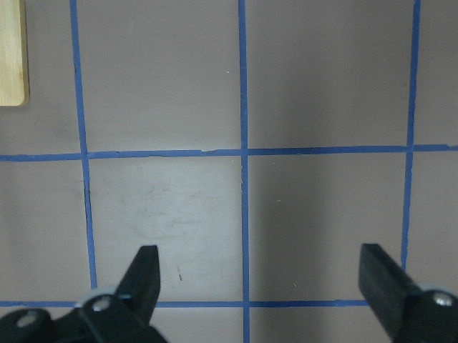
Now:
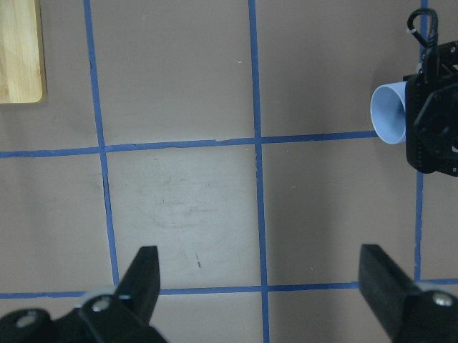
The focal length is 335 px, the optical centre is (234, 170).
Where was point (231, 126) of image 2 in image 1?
[217, 136]
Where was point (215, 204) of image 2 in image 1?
[198, 216]
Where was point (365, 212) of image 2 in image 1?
[351, 229]
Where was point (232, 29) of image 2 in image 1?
[221, 38]
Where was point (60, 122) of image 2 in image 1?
[42, 127]
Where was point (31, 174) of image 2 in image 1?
[10, 179]
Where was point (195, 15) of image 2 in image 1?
[183, 22]
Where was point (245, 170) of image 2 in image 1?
[230, 182]
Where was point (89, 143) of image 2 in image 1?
[72, 149]
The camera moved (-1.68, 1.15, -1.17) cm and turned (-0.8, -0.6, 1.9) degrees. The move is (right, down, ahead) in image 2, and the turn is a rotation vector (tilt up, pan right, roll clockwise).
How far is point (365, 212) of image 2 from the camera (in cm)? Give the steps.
Match in image 1: (351, 229)
Lens distortion: small
Corrected for the turn = (351, 229) rotated by (0.8, 0.6, -1.9) degrees = (356, 220)
Disparity in x = 356 - 365 = -9 px, too small to triangulate
Estimated depth ≈ 52.0 cm
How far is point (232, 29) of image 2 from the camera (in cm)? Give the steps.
Match in image 1: (221, 38)
Lens distortion: small
Corrected for the turn = (221, 38) rotated by (0.8, 0.6, -1.9) degrees = (220, 33)
Disparity in x = 220 - 232 = -12 px
Pixels from centre = 220 - 234 = -14 px
Depth = (focal length * move right - pixels from centre * move ahead) / disparity = (335 * (-1.68) - (-14) * (-1.17)) / (-12) = (-562.8 - 16.38) / (-12) = -579.18 / (-12) = 48.3 cm
